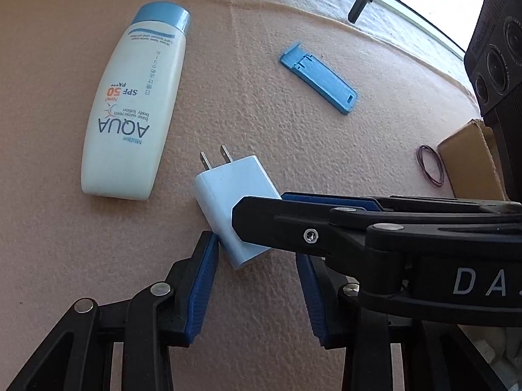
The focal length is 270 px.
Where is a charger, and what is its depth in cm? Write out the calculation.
Position in the image: (221, 187)
Endpoints: (206, 218), (271, 181)
Apparent size = √((271 − 206)² + (218 − 181)²) = 75 px
Physical size ≈ 3.6 cm
Distance from the camera = focal length × physical size / apparent size = 270 × 3.6 / 75 = 13.0 cm
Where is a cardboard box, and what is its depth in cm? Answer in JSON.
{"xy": [470, 152], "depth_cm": 22.6}
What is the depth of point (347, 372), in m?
0.05
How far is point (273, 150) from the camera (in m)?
0.17
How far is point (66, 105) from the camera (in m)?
0.13
